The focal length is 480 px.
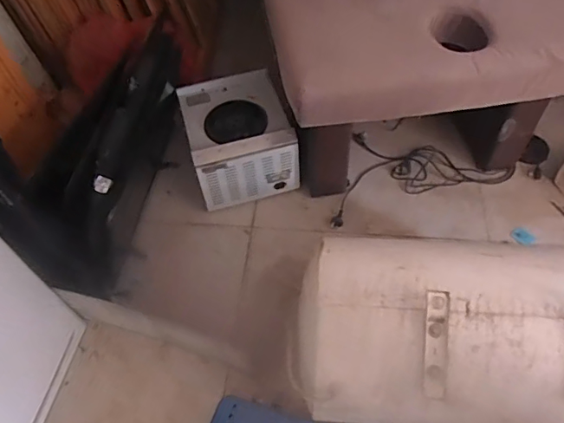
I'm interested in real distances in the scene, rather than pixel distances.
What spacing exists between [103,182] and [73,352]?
21.27 inches

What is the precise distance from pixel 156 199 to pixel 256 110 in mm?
451

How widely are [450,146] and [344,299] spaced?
95.4cm

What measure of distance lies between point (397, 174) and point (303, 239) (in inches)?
16.44

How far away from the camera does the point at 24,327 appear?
1.329 meters

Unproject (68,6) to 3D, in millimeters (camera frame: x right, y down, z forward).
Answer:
(-798, -768, 1807)

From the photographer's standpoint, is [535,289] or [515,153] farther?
[515,153]

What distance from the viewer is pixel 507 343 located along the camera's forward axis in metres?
0.940

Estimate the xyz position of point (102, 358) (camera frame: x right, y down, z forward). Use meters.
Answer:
(-0.498, 0.408, 1.339)

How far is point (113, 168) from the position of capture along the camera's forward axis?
4.090 feet

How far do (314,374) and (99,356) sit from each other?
0.685 metres

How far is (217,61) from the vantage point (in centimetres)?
192.0

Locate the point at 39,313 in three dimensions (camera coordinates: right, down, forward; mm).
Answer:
(-683, 287, 1358)

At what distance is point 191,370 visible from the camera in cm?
138.5

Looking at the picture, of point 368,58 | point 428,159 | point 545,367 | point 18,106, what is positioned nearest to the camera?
point 545,367

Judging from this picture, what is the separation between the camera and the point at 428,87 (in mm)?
1089

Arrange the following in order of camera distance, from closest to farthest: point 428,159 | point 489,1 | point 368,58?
point 368,58
point 489,1
point 428,159

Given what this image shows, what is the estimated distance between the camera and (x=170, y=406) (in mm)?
1288

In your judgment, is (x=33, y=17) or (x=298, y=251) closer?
(x=298, y=251)

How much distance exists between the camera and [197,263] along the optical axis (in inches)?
55.78

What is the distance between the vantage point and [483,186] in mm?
1624

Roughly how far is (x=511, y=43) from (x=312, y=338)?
0.831m

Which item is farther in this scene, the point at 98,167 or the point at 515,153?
the point at 515,153
